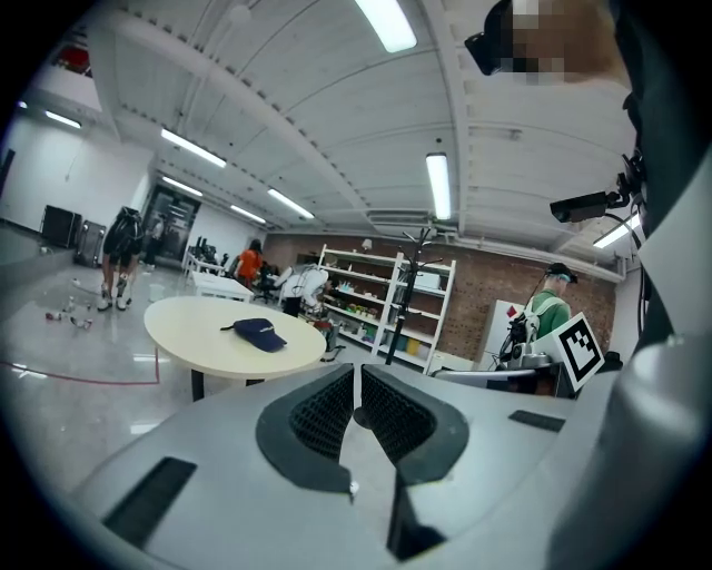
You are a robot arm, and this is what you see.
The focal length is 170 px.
Relative to the camera, the cap seen at column 257, row 332 sits at a depth of 0.6 m.
Relative to the camera, pixel column 484, row 217 sits at a depth of 2.5 m.
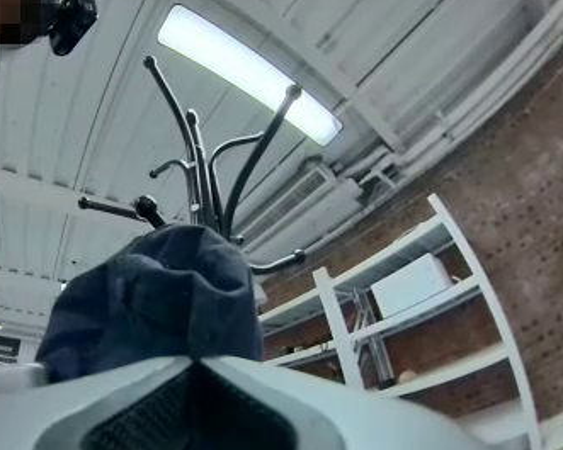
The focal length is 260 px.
Relative to the camera, pixel column 79, row 101 sits at a depth of 1.2 m.
Relative to the camera, pixel column 9, row 141 sits at a depth of 1.2 m.
